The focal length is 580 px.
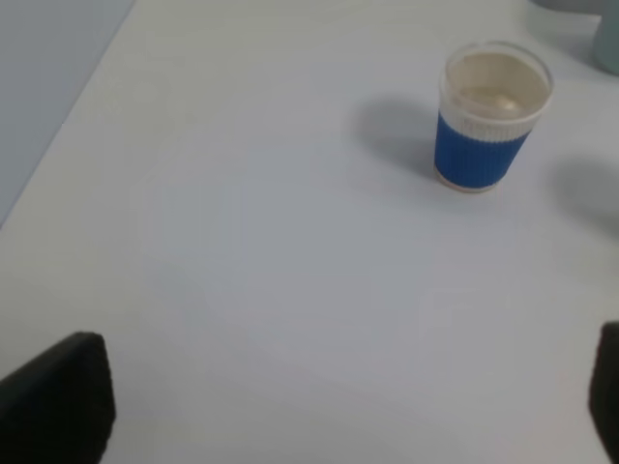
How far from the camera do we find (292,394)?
14.19 inches

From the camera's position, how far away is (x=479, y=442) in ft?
1.130

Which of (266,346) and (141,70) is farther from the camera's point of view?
(141,70)

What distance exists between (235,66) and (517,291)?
0.318 m

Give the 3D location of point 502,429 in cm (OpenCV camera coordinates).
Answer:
(11.1, 11.5, 34.9)

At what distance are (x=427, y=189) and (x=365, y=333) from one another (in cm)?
13.4

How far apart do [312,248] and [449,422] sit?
152 mm

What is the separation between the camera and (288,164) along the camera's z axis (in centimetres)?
47.6

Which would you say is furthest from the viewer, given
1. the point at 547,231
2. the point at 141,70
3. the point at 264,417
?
the point at 141,70

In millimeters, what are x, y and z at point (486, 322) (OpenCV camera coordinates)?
(115, 58, 393)

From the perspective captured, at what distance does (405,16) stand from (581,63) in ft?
0.553

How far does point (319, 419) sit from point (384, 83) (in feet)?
0.997

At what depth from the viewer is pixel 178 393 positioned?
359 millimetres

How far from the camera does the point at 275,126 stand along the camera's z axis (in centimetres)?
49.9

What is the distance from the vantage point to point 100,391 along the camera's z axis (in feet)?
0.391

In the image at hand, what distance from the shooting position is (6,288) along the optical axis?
1.328ft

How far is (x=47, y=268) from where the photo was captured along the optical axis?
0.416 metres

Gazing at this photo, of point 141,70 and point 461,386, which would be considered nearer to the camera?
point 461,386

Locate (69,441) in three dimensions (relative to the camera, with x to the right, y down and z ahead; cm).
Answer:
(-4.4, 3.7, 10.7)

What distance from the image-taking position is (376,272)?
0.417 metres

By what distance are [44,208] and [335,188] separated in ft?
0.732

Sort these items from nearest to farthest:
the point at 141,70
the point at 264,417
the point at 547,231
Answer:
the point at 264,417
the point at 547,231
the point at 141,70
